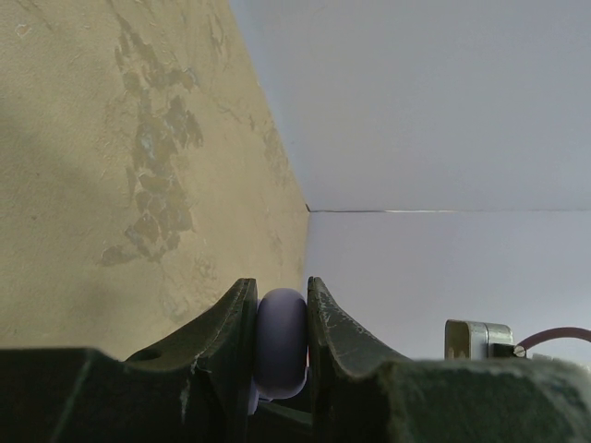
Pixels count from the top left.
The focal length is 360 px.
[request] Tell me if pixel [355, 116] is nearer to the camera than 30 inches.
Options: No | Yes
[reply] Yes
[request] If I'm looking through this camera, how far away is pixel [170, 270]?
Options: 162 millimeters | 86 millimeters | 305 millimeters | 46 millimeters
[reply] 305 millimeters
